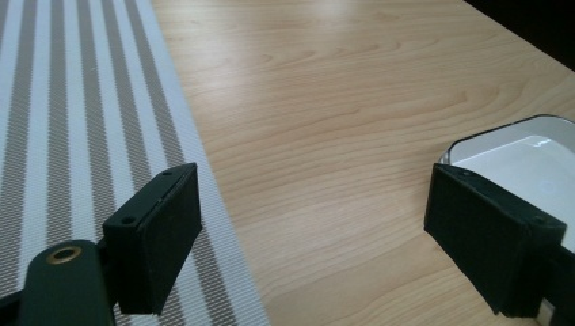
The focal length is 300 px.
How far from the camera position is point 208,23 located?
1.038 ft

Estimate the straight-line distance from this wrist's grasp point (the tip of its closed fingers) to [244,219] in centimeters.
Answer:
8.0

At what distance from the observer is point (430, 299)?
16.7cm

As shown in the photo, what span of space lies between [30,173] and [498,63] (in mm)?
477

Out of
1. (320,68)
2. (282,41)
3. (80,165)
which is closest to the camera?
(80,165)

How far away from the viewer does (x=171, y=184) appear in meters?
0.085

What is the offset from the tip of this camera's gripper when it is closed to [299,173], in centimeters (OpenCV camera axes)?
(-0.2, 0.0, 9.5)

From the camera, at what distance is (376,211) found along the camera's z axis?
0.651ft

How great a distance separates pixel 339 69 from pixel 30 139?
25.9 centimetres

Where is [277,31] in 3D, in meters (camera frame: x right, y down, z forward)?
(-0.012, -0.147, 0.328)

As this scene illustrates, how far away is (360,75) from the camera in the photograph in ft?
0.982

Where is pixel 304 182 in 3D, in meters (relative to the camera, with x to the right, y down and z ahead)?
(0.012, 0.013, 0.205)

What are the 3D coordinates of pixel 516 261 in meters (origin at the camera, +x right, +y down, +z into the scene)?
(0.052, 0.022, 0.066)

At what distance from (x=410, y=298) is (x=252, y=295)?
8.9cm

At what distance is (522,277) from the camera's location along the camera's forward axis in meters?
0.066

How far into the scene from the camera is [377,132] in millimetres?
248

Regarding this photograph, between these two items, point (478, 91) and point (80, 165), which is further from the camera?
point (478, 91)

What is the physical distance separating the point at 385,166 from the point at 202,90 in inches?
6.36

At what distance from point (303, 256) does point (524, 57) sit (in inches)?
16.54

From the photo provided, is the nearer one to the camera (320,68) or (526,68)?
(320,68)

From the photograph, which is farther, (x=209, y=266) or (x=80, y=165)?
(x=80, y=165)

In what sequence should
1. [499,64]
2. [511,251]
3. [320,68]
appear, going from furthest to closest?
[499,64]
[320,68]
[511,251]

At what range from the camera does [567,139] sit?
0.818 ft

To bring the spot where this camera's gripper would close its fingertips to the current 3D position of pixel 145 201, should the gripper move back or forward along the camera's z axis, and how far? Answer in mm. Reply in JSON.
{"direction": "back", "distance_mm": 39}

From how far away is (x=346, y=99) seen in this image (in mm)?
270

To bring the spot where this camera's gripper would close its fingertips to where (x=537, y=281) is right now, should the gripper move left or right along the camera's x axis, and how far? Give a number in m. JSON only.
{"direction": "right", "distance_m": 0.047}
